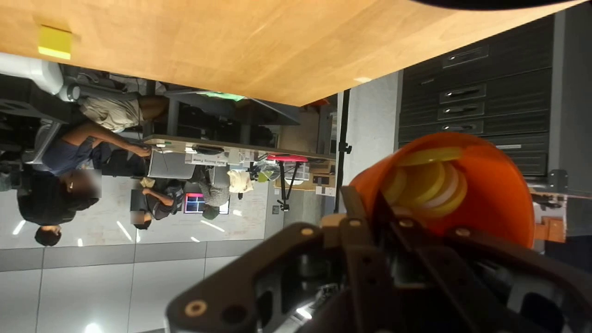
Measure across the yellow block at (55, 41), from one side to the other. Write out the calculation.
Real size: about 3.8 cm
Edges: (52, 57), (58, 29)
Apparent size = sqrt((58 - 52)^2 + (57 - 29)^2) = 29 px
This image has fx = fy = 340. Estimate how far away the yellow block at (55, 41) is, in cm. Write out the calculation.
Depth = focal length * real size / apparent size = 340 * 3.8 / 29 = 44.6 cm
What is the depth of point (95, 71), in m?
2.23
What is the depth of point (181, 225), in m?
4.97
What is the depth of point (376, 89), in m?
1.94
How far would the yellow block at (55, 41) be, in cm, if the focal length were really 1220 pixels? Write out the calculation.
Depth = focal length * real size / apparent size = 1220 * 3.8 / 29 = 159.9 cm
